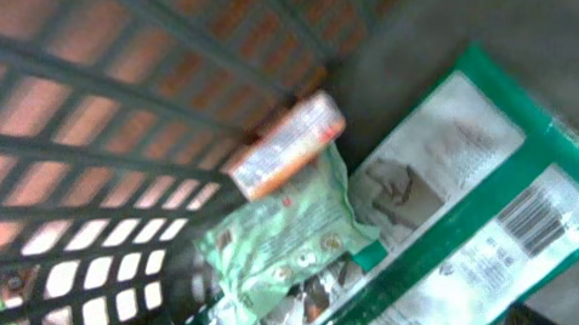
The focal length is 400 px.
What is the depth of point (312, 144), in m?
0.239
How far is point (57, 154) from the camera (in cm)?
16.4
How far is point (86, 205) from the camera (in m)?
0.200
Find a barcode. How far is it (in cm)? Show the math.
Pixel: (529, 217)
Opposite edges: (515, 200), (552, 242)
Size in pixels = √((552 − 515)² + (242 − 200)²) = 56 px
True size ≈ 3.3 cm
Depth = focal length × true size / size in pixels = 400 × 3.3 / 56 = 23.6 cm
